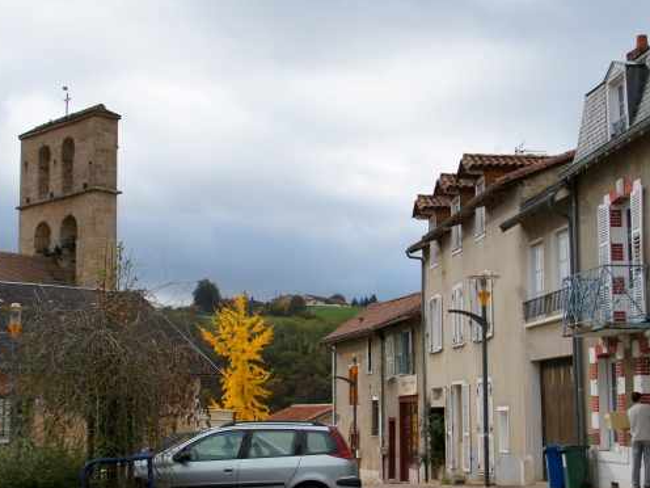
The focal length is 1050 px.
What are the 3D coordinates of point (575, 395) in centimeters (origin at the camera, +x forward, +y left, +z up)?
(2052, -485, -293)

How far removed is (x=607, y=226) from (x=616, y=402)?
3244 mm

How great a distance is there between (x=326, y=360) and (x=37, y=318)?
215ft

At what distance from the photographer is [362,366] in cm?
4033

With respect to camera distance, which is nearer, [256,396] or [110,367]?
[110,367]

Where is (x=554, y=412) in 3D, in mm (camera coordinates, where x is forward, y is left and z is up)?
(22386, -4855, -3563)

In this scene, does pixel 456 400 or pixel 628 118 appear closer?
pixel 628 118

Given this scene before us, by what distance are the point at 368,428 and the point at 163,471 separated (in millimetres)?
27778

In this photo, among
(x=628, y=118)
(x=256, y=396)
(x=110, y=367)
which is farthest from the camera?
(x=256, y=396)

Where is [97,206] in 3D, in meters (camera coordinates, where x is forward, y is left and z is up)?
(48.48, 10.59, 1.75)

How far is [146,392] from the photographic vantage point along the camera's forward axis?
11.7 meters

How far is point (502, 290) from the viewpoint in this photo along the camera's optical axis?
25299 millimetres

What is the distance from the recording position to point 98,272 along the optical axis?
12379 mm

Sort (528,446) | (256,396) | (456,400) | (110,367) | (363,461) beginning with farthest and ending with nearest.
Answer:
(256,396) > (363,461) > (456,400) > (528,446) > (110,367)

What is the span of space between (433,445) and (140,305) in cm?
2008

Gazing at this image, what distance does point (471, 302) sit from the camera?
2780 centimetres

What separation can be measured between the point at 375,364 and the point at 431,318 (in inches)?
275

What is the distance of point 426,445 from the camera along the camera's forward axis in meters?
31.4

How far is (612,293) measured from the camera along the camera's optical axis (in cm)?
1820

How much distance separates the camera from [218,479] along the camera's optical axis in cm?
1439

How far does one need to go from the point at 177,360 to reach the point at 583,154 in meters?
11.4

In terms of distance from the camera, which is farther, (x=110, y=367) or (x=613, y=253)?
(x=613, y=253)

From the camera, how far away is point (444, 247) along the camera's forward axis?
30.8 metres
